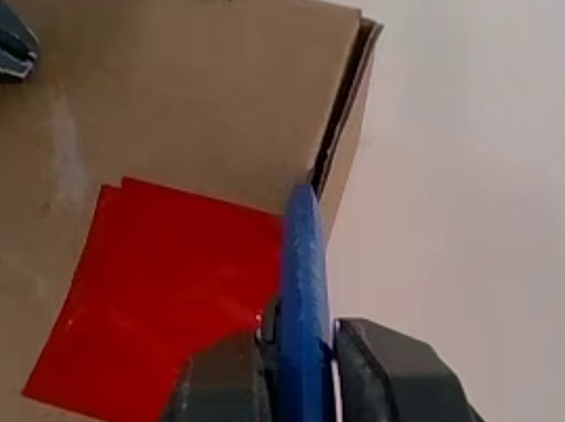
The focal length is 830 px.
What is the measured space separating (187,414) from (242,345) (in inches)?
0.70

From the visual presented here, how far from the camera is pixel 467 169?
209 mm

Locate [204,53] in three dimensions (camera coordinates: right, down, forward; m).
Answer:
(-0.014, -0.028, 0.152)

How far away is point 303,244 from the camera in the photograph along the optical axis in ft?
0.359

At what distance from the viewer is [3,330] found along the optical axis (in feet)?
0.436

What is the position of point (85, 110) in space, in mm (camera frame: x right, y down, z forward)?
(-36, -18, 152)

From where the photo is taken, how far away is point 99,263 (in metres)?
0.138

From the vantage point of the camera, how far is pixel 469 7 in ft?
0.733

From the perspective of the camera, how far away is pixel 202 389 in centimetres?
7.4

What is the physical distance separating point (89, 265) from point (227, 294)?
0.079 ft

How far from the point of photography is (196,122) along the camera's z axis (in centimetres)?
14.7

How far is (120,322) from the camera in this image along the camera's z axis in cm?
13.2

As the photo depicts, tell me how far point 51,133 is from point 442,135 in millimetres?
102

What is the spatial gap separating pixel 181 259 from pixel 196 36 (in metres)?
0.043

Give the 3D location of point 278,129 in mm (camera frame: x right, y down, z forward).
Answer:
(-1, -14, 144)

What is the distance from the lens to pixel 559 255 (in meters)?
0.199

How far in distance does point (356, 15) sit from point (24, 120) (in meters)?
0.063
